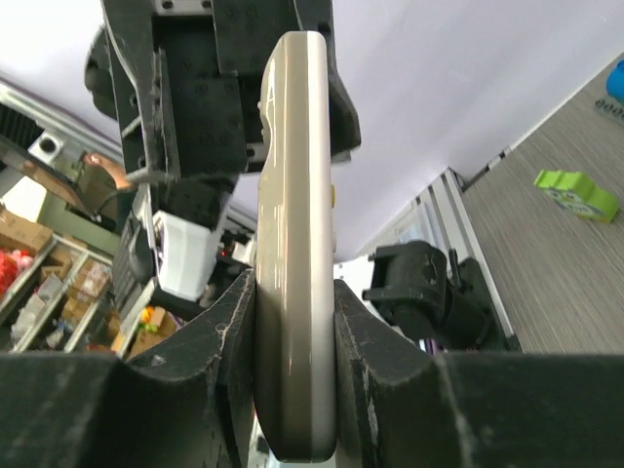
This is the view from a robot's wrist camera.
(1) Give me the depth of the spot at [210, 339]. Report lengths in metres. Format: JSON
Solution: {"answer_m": 0.086}
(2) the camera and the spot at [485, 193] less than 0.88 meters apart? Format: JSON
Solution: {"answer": true}
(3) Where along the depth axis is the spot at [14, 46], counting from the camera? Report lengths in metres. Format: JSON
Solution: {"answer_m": 0.613}
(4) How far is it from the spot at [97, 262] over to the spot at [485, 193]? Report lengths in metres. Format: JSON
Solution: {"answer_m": 3.936}
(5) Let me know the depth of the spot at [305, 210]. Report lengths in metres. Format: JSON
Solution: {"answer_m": 0.115}
